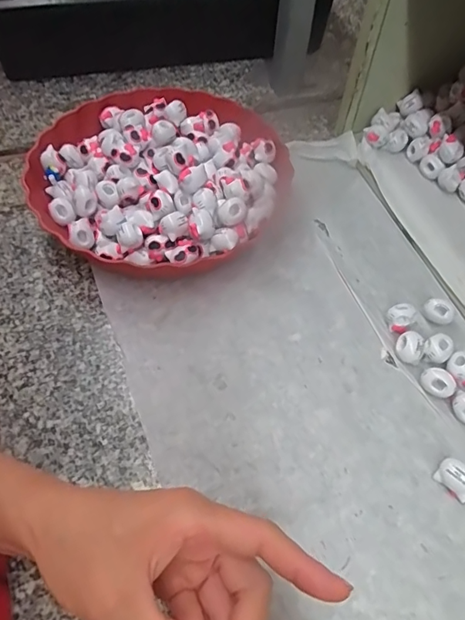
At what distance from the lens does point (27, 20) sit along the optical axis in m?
0.515

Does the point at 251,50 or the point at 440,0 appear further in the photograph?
the point at 251,50

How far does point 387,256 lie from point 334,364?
0.139 meters

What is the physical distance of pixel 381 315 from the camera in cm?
41.2

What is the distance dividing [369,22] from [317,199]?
0.548ft

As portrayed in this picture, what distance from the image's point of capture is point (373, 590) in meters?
0.293

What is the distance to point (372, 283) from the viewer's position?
17.15 inches

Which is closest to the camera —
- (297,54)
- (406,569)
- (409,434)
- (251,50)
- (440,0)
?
(406,569)

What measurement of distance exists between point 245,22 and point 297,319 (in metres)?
0.430

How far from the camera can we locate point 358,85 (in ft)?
1.582

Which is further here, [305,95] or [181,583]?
[305,95]

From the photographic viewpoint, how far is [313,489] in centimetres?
32.7

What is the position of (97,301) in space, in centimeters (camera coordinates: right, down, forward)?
(-11.9, -0.7, 40.6)

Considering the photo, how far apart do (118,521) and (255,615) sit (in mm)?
74

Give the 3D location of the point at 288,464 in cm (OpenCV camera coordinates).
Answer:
(4.1, 11.2, 33.5)

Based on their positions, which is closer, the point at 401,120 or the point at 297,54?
the point at 401,120

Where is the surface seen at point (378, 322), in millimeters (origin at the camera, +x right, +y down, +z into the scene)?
(129, 11, 407)

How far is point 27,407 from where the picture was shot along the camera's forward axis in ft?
1.155

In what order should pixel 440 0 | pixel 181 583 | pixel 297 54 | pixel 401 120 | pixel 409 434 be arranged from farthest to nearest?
pixel 297 54 > pixel 401 120 > pixel 440 0 > pixel 409 434 > pixel 181 583

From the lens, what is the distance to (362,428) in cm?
35.3

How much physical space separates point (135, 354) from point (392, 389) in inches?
8.27

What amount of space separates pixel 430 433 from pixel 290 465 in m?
0.112

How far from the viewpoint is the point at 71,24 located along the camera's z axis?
0.530 m
